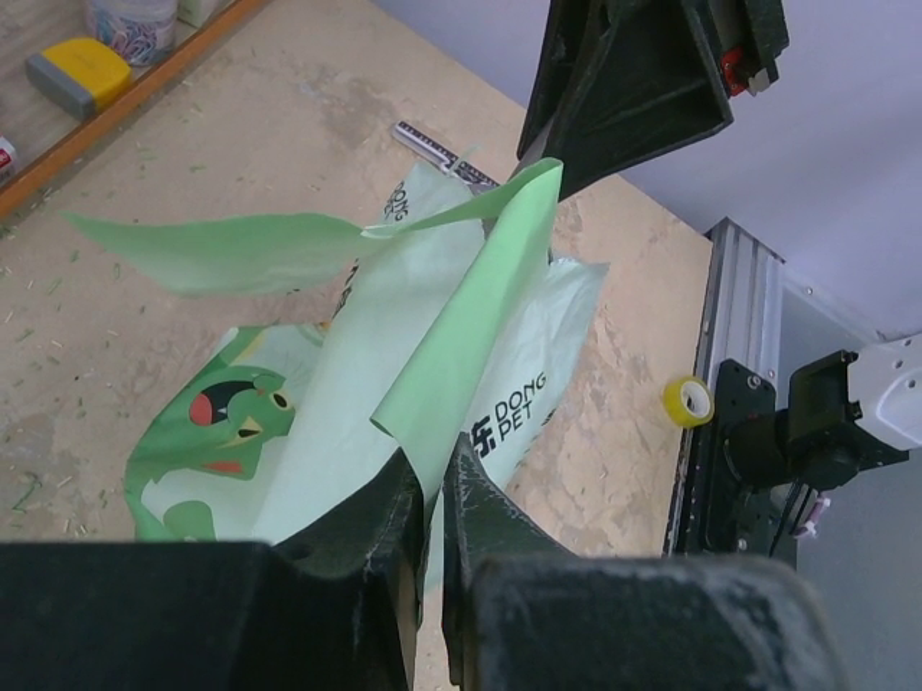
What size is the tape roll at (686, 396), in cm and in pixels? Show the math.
Real span ≈ 4.6 cm
Edges: (677, 379), (699, 424)
Span in pixels = sqrt((699 - 677)^2 + (424 - 379)^2) = 50 px
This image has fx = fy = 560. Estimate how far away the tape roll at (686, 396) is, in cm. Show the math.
Depth = focal length * real span / span in pixels = 560 * 4.6 / 50 = 51.5 cm
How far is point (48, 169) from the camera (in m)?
0.35
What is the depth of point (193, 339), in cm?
36.9
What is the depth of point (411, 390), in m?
0.13
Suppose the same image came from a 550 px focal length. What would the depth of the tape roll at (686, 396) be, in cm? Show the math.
Depth = focal length * real span / span in pixels = 550 * 4.6 / 50 = 50.6 cm
